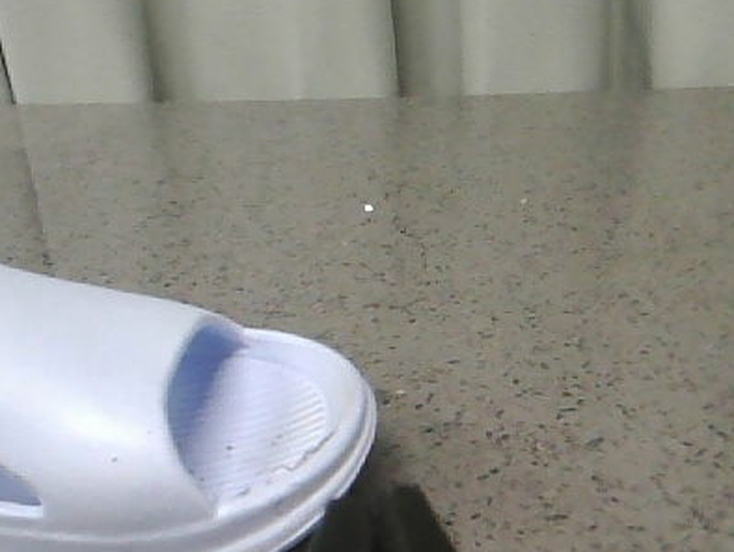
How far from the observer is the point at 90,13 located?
609 mm

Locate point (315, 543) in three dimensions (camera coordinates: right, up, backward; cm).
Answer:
(-0.6, -2.9, -9.7)

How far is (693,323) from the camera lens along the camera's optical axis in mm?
313

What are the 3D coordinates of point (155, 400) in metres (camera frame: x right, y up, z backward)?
(-0.049, -0.028, -0.209)

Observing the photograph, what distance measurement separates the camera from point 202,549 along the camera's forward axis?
20.0 centimetres

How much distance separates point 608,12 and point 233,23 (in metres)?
0.242

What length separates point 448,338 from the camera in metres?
0.312

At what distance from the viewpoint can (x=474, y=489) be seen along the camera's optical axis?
23.9cm

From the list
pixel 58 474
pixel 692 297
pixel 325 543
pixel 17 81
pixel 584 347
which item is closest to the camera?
pixel 325 543

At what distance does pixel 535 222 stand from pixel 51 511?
26.2cm

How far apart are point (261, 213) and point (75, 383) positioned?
0.227 m

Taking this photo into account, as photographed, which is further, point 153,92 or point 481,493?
point 153,92

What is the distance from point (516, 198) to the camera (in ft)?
1.415

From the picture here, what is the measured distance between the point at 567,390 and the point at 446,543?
0.626 feet

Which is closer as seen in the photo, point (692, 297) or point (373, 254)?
point (692, 297)

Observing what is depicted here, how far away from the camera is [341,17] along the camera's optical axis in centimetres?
59.6

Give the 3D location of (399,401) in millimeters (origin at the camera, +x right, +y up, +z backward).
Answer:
(10, -39, -279)

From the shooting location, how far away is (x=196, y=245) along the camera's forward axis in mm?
399

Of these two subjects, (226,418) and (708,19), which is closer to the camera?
(226,418)

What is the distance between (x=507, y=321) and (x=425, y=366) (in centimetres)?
4.2

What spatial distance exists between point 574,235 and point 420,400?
0.464 feet

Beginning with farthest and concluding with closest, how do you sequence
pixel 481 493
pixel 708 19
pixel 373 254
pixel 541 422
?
1. pixel 708 19
2. pixel 373 254
3. pixel 541 422
4. pixel 481 493

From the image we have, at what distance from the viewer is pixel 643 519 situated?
224 millimetres
